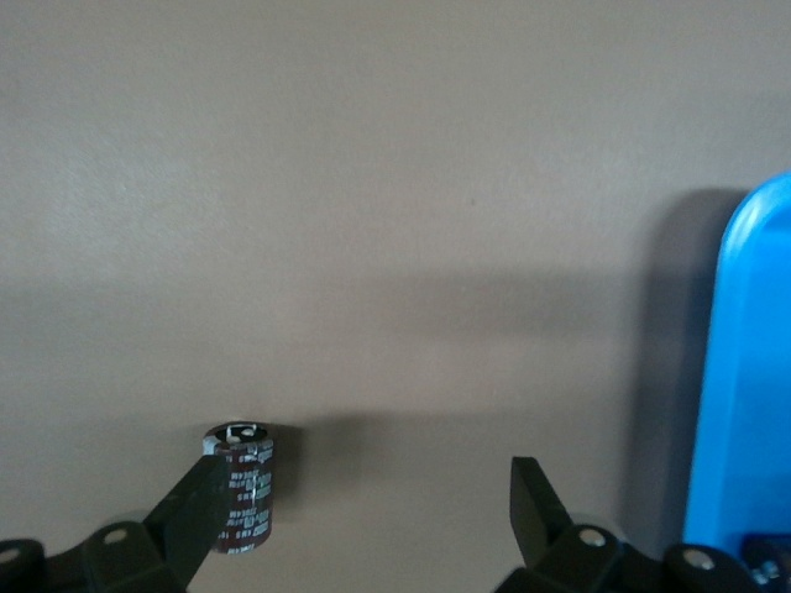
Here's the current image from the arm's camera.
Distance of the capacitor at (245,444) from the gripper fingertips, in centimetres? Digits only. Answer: 5.9
